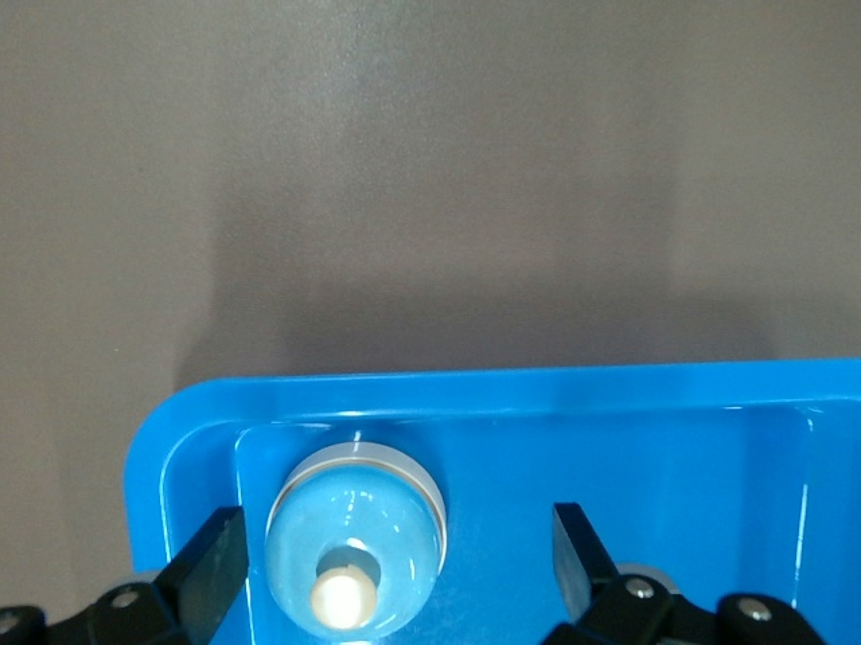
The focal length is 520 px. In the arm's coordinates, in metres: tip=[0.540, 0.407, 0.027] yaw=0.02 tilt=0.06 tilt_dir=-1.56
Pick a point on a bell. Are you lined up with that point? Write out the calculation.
Bell: at (354, 539)
Spot straight below the gripper: (399, 513)
Offset right in the image: about -0.013 m
Offset up in the image: about -0.003 m
Image right, in the arm's axes = (cos(yaw), sin(yaw)) = (cos(0.02), sin(0.02)) = (1.000, 0.020)
Image up, in the arm's axes = (-sin(yaw), cos(yaw)) = (-0.020, 1.000)
Move = offset right * image right + offset up * image up = -0.013 * (1.000, 0.020) + (-0.003) * (-0.020, 1.000) = (-0.013, -0.003) m
New position = tip + move = (0.540, 0.407) + (-0.013, -0.003) = (0.527, 0.404) m
Length of the move = sqrt((-0.013)^2 + (-0.003)^2) = 0.013 m
Lined up (within 0.02 m)? 0.013 < 0.02, so yes
